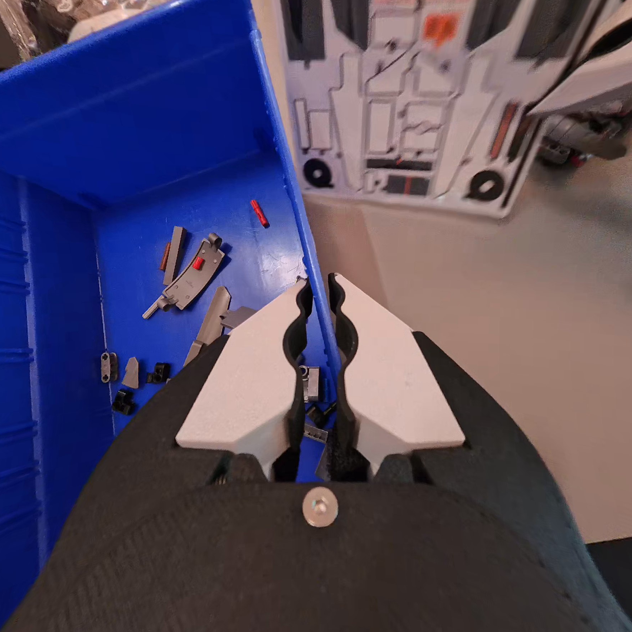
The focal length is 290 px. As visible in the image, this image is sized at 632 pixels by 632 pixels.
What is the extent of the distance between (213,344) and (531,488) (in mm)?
85

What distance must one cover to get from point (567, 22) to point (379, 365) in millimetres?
186

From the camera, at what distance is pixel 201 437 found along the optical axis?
66 millimetres

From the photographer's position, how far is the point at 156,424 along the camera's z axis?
6.8 centimetres

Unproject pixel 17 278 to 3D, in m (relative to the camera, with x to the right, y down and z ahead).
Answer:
(-0.196, -0.025, 0.193)

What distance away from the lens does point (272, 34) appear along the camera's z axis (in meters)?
0.286

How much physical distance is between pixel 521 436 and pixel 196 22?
229 mm

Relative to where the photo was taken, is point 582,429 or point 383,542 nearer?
point 383,542

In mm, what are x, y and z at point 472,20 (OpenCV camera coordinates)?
(78, -148, 137)

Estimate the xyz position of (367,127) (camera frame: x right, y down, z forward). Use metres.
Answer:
(0.035, -0.129, 0.192)

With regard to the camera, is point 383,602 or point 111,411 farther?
point 111,411

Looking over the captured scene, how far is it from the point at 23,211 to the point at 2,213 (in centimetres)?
1.4

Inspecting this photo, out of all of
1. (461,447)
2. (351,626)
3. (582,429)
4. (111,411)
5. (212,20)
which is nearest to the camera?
(351,626)

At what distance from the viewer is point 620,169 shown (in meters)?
0.209

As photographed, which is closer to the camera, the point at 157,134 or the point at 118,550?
the point at 118,550

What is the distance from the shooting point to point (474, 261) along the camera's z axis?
0.215 m

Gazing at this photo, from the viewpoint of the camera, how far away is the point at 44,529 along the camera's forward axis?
17.5 cm

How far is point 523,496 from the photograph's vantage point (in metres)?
0.054

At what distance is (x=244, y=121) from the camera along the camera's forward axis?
0.689ft

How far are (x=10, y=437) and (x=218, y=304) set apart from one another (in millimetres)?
136

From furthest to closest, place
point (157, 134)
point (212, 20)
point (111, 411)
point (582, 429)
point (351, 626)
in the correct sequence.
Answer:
point (111, 411) > point (157, 134) > point (582, 429) > point (212, 20) > point (351, 626)

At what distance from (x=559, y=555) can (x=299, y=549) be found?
0.042 meters

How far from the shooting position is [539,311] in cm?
20.2
